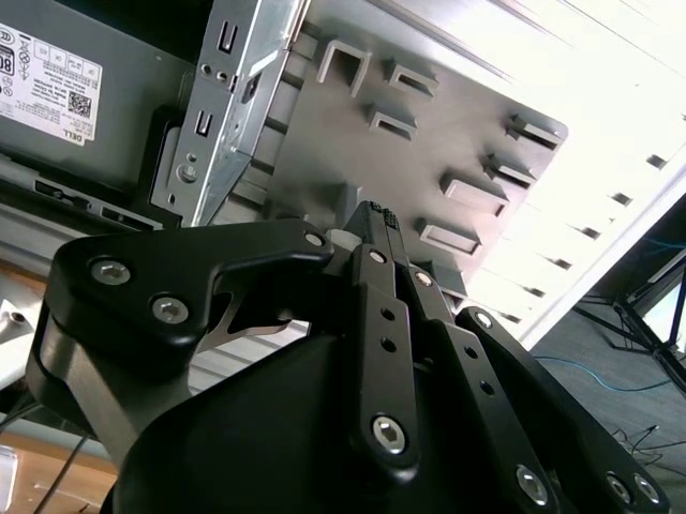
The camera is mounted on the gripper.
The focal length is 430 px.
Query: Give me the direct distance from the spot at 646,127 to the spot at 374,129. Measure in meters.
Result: 0.228
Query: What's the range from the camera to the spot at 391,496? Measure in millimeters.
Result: 61
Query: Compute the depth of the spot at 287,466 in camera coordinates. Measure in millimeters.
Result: 60
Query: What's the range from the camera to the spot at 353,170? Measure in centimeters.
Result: 37.0
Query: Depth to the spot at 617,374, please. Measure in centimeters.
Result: 158.4
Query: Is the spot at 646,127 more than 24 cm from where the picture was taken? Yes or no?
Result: yes
